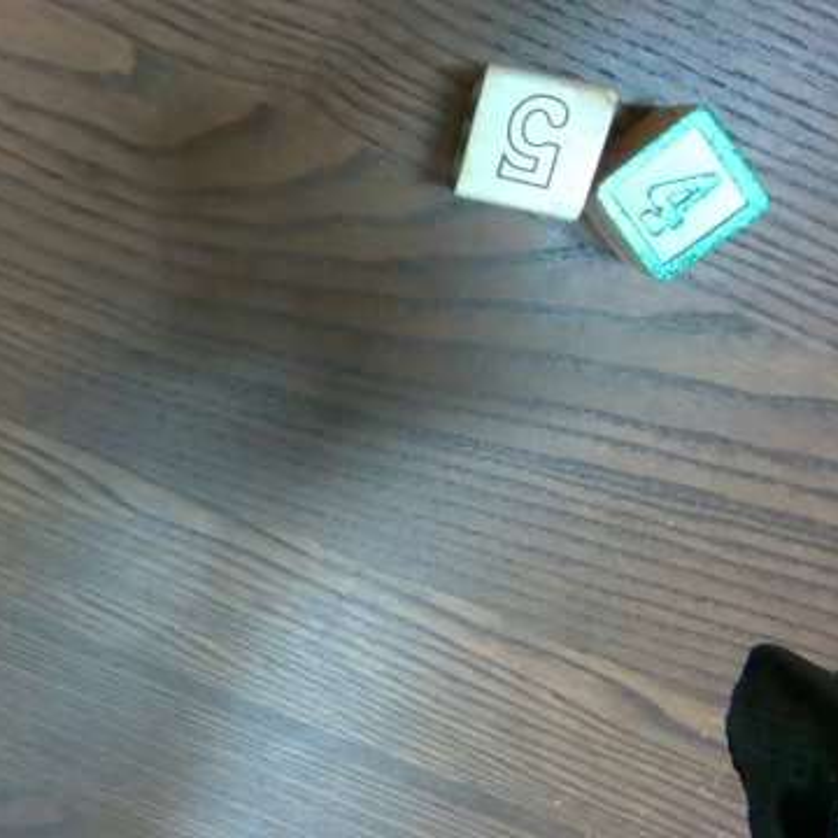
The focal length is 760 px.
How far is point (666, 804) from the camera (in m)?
0.28
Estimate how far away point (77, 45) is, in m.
0.20
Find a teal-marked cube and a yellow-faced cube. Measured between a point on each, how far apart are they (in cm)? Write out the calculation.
Teal-marked cube: at (678, 196), depth ≈ 17.4 cm
Yellow-faced cube: at (543, 115), depth ≈ 17.2 cm
Offset across the image ≈ 3.7 cm
Depth offset = 17.4 − 17.2 = 0.2 cm
Distance = √(offset across the image² + depth offset²) = √(3.7² + 0.2²) = 3.7 cm
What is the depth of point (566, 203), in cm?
18.0
